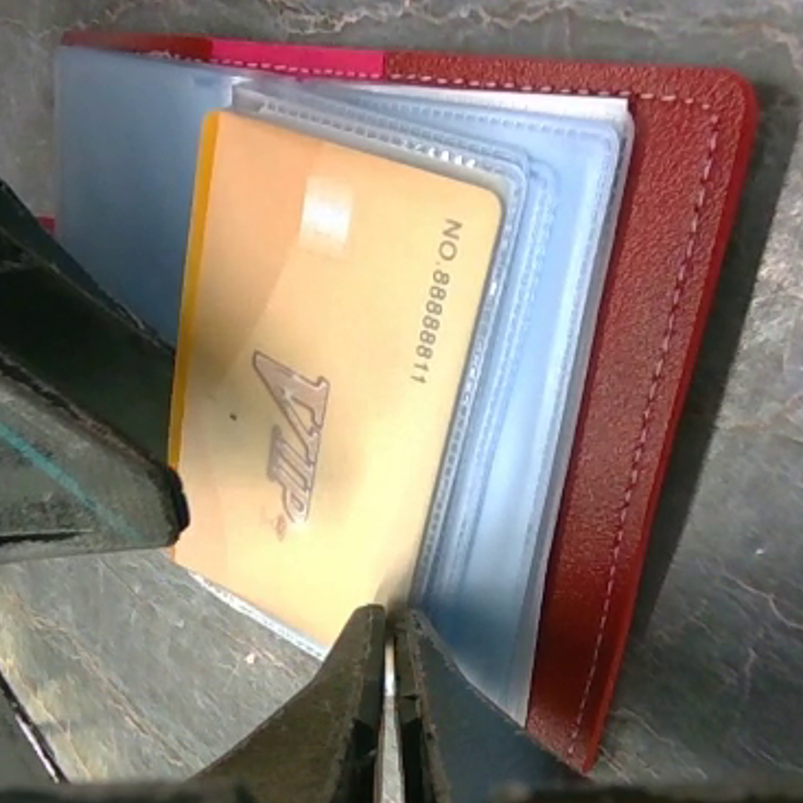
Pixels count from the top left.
you're the gripper. is the beige credit card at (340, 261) less than 10 centimetres from your fingertips?
Answer: Yes.
